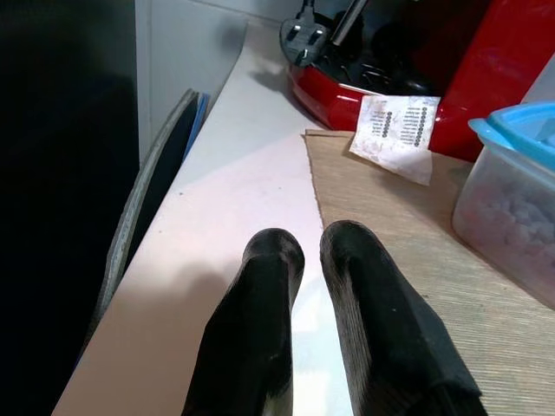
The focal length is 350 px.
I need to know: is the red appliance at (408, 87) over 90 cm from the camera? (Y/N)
N
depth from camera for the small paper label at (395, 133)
33.5 cm
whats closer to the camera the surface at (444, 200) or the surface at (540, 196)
the surface at (540, 196)
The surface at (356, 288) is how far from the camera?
7.2 cm
